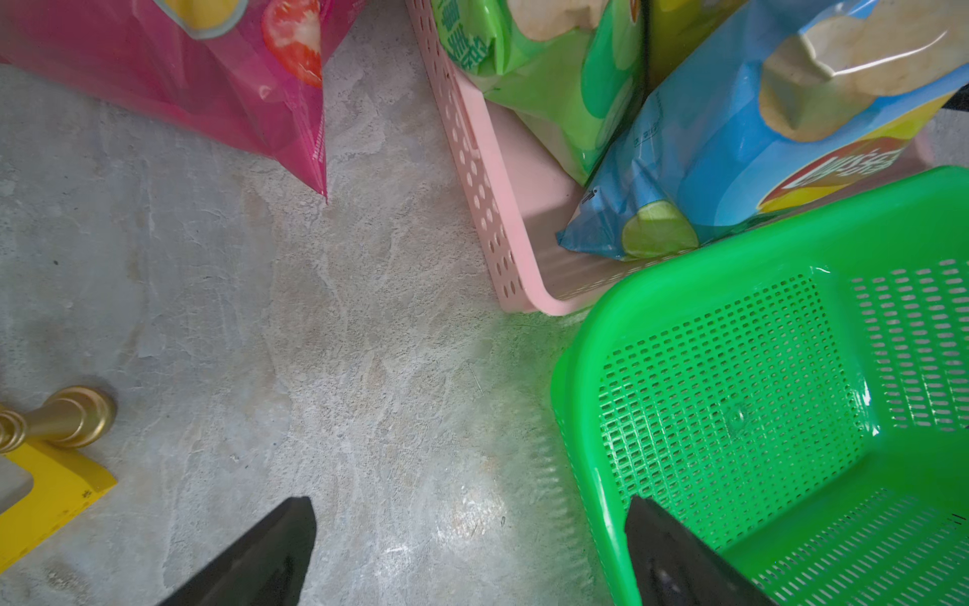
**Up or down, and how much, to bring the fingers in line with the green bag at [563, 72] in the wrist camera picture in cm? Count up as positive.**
10.9

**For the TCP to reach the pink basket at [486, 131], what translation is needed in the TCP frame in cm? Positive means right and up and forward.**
[0.6, 8.8, 11.8]

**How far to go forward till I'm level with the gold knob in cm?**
6.8

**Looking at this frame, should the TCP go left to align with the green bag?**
No.

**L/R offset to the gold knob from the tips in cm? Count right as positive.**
-20.2

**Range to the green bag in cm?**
14.6

